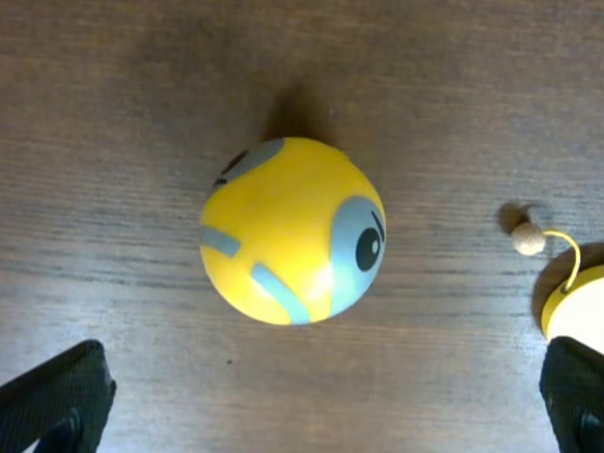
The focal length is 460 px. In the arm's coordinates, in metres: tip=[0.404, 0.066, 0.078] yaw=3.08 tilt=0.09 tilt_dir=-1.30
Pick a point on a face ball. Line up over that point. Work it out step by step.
Face ball: pixel (294, 216)
Spot straight below the gripper: (331, 287)
Offset right in the image ≈ -0.010 m
Offset up in the image ≈ 0.019 m
Image right, in the arm's axes = (cos(yaw), sin(yaw)) = (cos(3.08), sin(3.08)) = (-0.998, 0.062)
Image up, in the arm's axes = (-sin(yaw), cos(yaw)) = (-0.062, -0.998)
Move = offset right × image right + offset up × image up = -0.010 × (-0.998, 0.062) + 0.019 × (-0.062, -0.998) = (0.009, -0.020) m
Target = tip + move = (0.404, 0.066) + (0.009, -0.020) = (0.413, 0.046) m
Distance to move = √(0.009² + (-0.020)²) = 0.022 m
Lined up already (within 0.02 m)? 0.022 ≥ 0.02, so no
